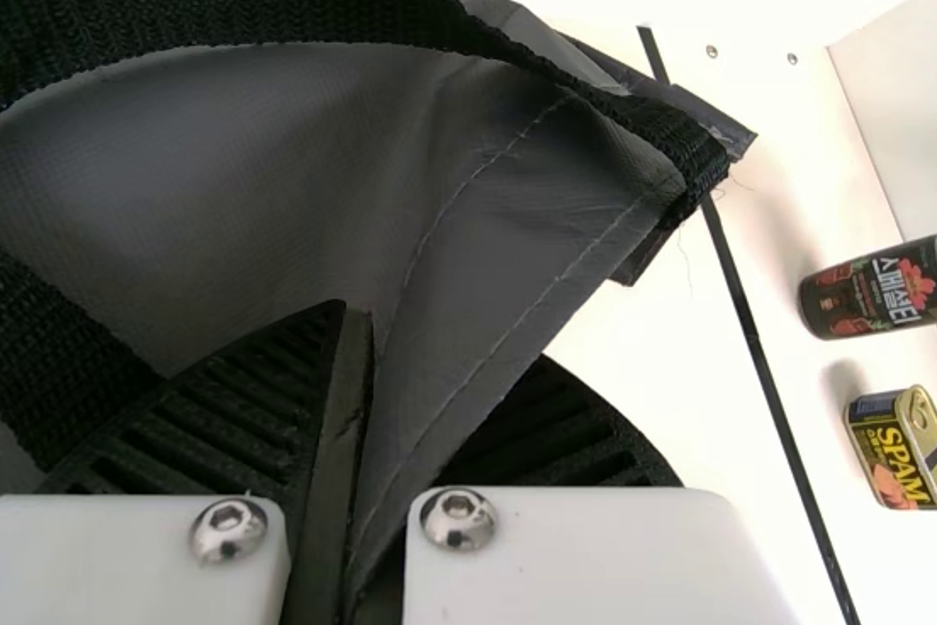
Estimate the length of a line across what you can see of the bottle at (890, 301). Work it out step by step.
Actual size ≈ 6.3 cm
Endpoints: (881, 250), (896, 329)
Apparent size = √((896 − 881)² + (329 − 250)²) = 80 px
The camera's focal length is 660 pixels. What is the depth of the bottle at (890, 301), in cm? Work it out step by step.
Depth = focal length × actual size / apparent size = 660 × 6.3 / 80 = 52.0 cm
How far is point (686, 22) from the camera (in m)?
0.608
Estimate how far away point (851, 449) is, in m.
0.561
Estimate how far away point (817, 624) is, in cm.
48.4
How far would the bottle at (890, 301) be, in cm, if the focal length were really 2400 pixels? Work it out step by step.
Depth = focal length × actual size / apparent size = 2400 × 6.3 / 80 = 189.0 cm
